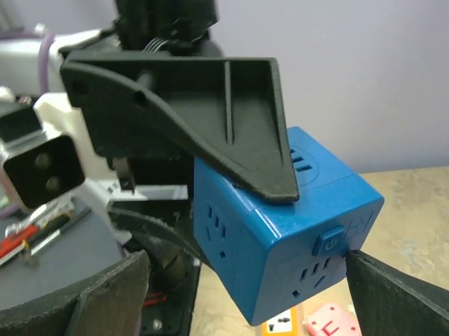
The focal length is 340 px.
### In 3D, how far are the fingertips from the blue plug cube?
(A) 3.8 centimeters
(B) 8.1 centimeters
A

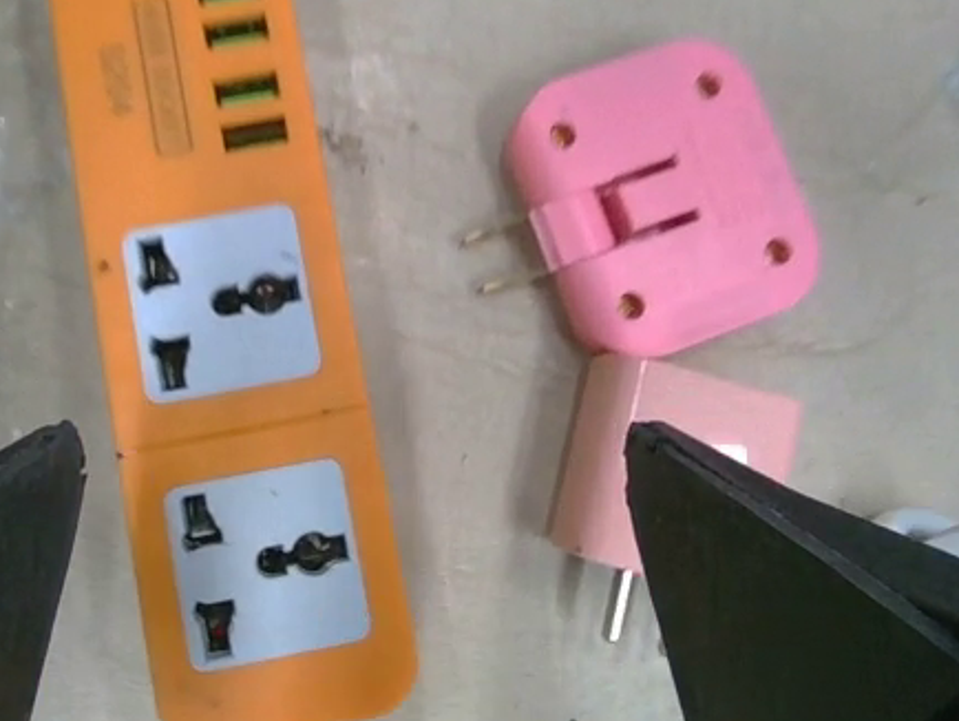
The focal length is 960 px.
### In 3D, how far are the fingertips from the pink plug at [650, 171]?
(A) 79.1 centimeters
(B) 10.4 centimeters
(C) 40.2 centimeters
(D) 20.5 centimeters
B

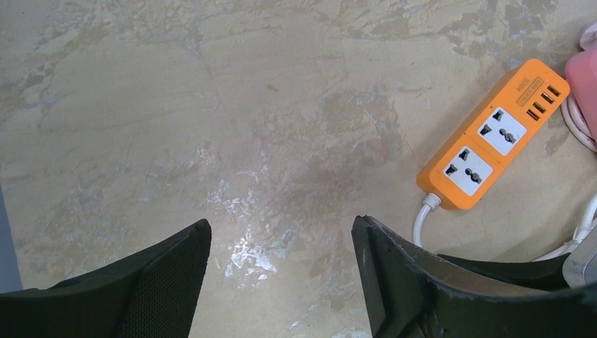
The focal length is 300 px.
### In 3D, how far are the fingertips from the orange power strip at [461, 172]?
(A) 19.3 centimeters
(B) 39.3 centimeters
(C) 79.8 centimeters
A

